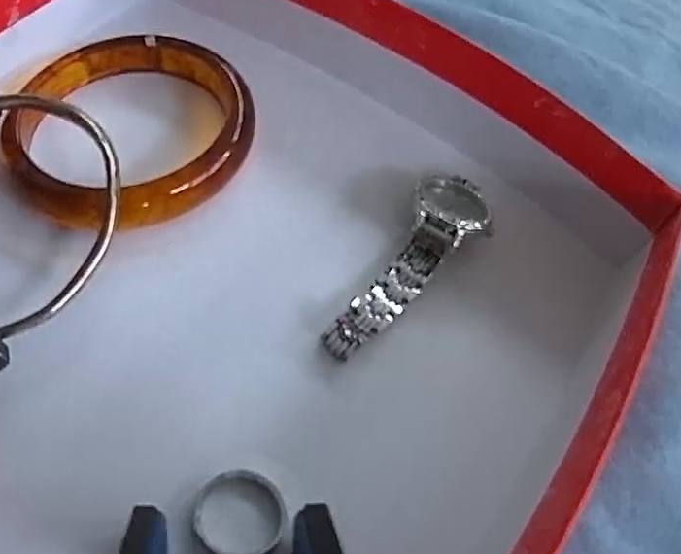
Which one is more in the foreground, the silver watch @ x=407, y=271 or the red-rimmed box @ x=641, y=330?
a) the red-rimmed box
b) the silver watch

a)

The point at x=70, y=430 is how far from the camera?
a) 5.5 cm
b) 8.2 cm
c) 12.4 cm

c)

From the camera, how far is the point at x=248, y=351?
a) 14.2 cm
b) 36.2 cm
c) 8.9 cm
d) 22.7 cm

a)

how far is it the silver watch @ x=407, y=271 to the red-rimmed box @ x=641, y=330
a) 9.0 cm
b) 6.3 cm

b)

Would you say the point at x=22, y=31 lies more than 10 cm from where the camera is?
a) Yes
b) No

a)

